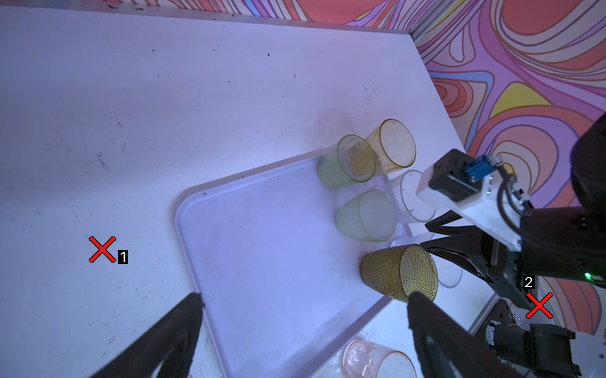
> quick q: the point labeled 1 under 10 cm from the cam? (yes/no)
no
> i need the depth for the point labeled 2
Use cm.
58.2 cm
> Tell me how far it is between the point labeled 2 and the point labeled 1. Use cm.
97.1 cm
